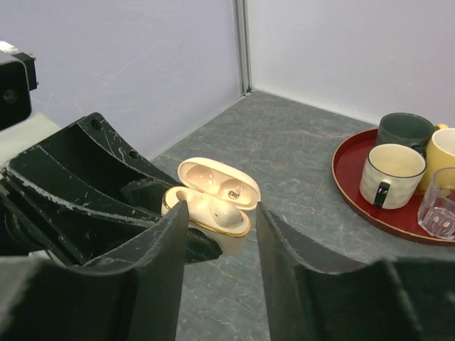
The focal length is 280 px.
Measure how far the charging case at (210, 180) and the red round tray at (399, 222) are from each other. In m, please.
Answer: About 0.435 metres.
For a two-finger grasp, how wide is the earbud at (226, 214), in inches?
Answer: About 0.6 inches.
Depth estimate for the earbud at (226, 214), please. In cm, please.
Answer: About 15.8 centimetres.
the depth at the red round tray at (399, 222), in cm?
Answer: About 46.9 centimetres.
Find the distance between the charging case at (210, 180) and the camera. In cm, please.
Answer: About 17.0 centimetres.
